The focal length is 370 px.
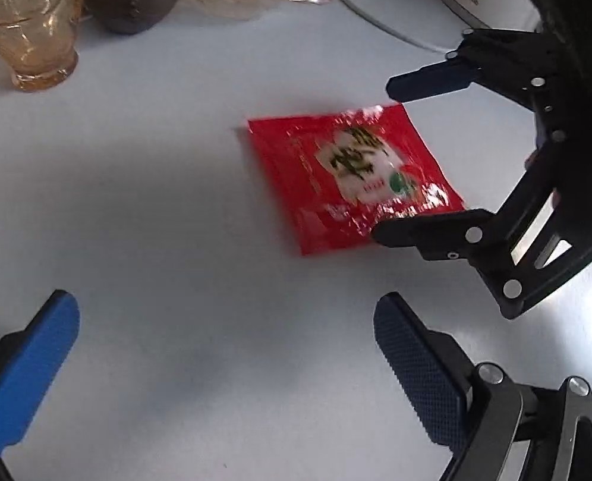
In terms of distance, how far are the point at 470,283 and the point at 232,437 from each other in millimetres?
153

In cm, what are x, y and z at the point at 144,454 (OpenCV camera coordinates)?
(-5.5, 8.7, 11.9)

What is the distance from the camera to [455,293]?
194mm

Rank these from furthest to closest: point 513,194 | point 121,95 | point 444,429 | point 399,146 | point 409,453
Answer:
point 399,146
point 121,95
point 409,453
point 513,194
point 444,429

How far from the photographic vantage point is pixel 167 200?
16.9 cm

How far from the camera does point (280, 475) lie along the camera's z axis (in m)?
0.131

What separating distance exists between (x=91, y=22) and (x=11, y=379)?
26.2 cm

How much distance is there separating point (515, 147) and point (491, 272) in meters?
0.217

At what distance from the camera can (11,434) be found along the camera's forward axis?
0.182 ft

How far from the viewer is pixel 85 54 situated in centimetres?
19.4

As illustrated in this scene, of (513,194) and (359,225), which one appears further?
(359,225)

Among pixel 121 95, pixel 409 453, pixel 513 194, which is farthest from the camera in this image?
pixel 121 95

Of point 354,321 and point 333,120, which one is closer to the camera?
point 354,321

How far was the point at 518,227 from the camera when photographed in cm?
12.0

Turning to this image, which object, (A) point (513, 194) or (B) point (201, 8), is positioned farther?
(B) point (201, 8)

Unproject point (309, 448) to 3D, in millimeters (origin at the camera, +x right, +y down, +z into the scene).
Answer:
(10, 88, 139)

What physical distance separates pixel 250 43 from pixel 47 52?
0.472 ft

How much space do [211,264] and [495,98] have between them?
32.2cm

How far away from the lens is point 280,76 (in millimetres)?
230

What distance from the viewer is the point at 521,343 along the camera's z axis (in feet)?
0.633

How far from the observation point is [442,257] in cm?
13.9

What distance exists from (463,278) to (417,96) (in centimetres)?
11.0

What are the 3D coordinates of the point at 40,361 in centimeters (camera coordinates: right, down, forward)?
(-6.4, 3.4, 7.6)
